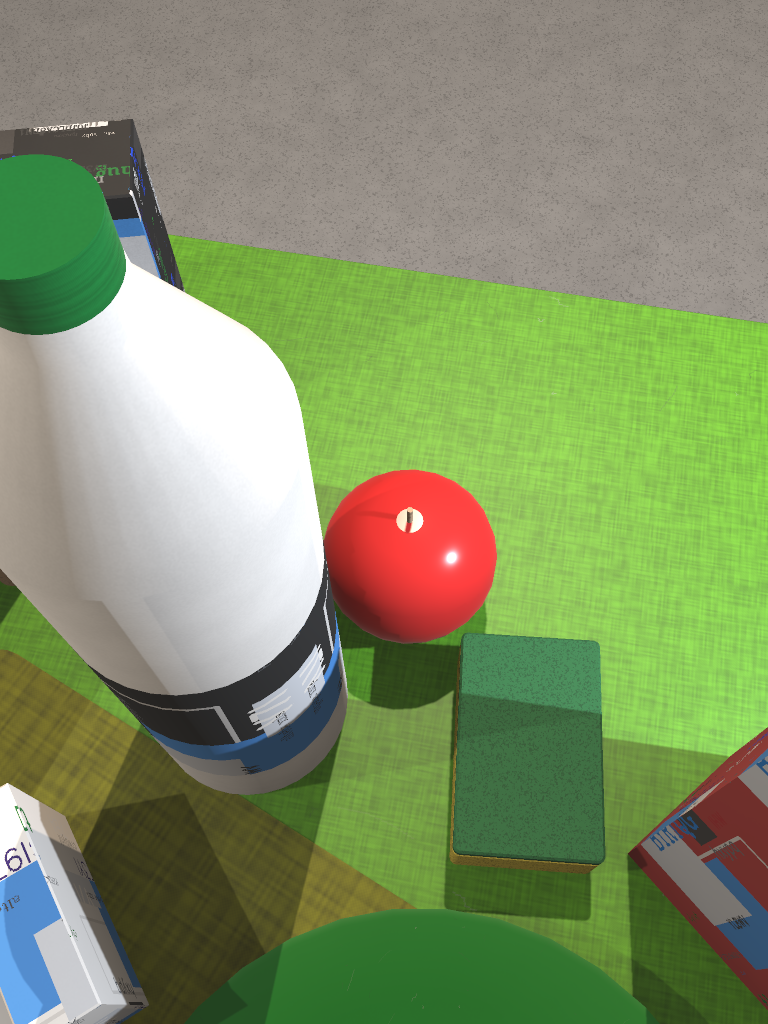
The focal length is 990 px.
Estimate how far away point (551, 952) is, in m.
0.39
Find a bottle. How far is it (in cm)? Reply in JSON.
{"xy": [160, 494], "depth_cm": 21.8}
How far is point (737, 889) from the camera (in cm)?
34.1
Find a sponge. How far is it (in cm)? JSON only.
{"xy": [528, 754], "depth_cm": 41.0}
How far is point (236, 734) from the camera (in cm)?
34.8
